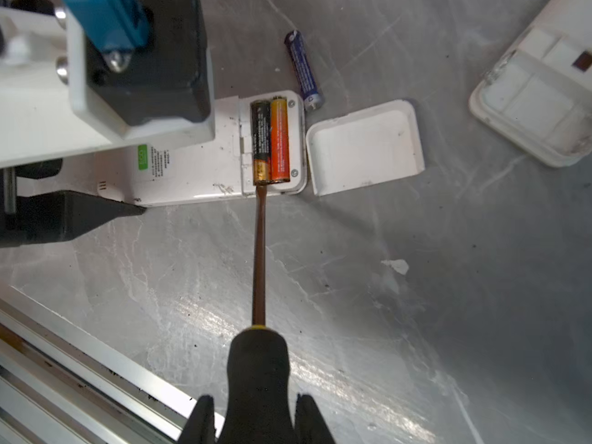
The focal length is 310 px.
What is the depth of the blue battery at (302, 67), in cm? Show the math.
True size ≈ 4.3 cm
Opposite edges: (291, 31), (315, 109)
Size in pixels = √((315 - 291)² + (109 - 31)²) = 82 px
Depth = focal length · true size / size in pixels = 310 · 4.3 / 82 = 16.3 cm
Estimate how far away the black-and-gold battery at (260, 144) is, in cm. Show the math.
True size ≈ 4.4 cm
Opposite edges: (260, 100), (261, 184)
Size in pixels = √((261 - 260)² + (184 - 100)²) = 84 px
Depth = focal length · true size / size in pixels = 310 · 4.4 / 84 = 16.2 cm
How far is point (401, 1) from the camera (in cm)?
16.1
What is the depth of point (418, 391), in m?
0.159
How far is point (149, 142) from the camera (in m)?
0.109
